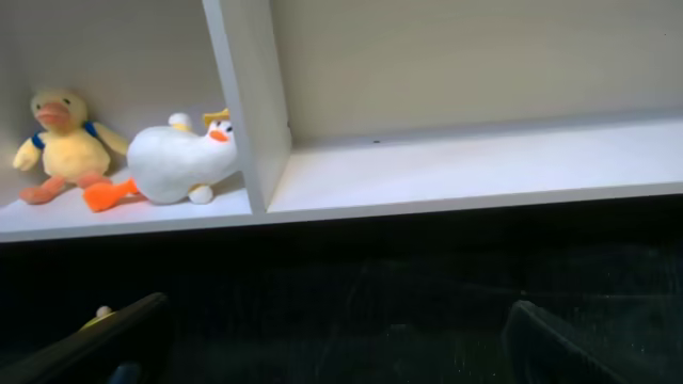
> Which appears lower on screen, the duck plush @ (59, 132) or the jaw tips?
The jaw tips.
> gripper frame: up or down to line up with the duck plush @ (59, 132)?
Down.
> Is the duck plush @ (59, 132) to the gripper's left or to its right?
Left.
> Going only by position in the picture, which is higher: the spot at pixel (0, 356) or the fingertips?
The fingertips.
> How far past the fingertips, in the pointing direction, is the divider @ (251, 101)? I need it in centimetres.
About 23.4cm.
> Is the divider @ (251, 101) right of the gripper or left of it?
Left.
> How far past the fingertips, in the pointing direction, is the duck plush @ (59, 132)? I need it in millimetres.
About 304mm.
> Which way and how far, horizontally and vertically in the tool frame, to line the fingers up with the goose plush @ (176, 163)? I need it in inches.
6.2in to the left and 2.2in down.
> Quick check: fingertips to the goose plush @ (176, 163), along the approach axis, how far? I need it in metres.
About 0.228m.
